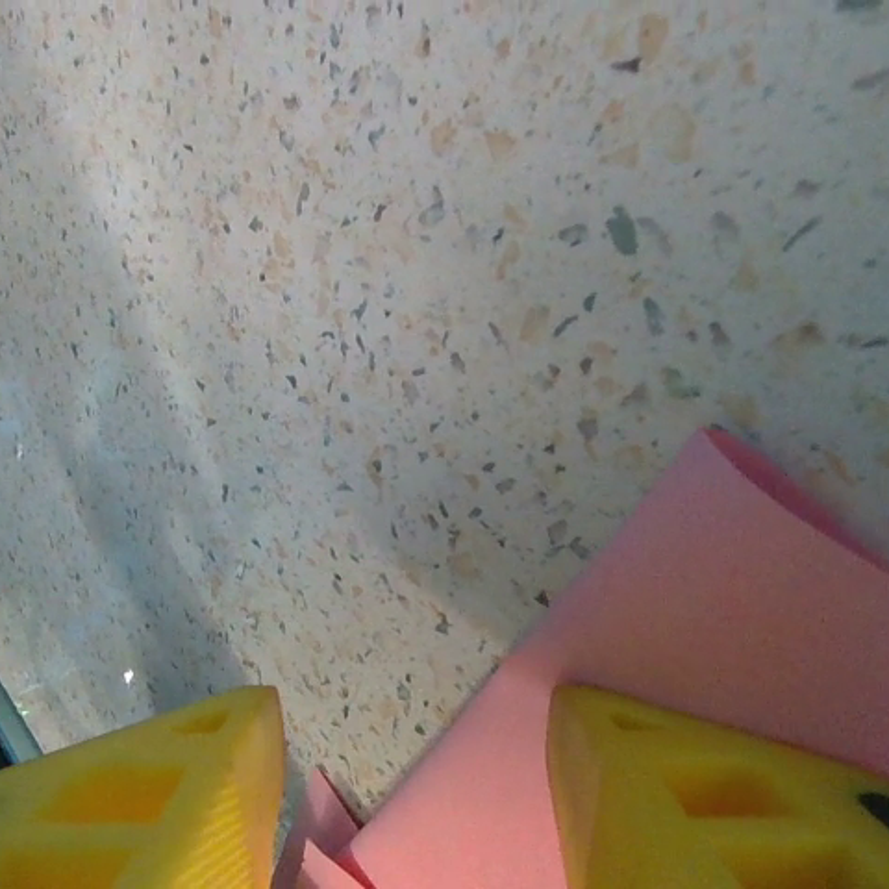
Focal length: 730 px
**Should the hand be moved left or right to match up with the pink sheet at (736, 593)?**
Right.

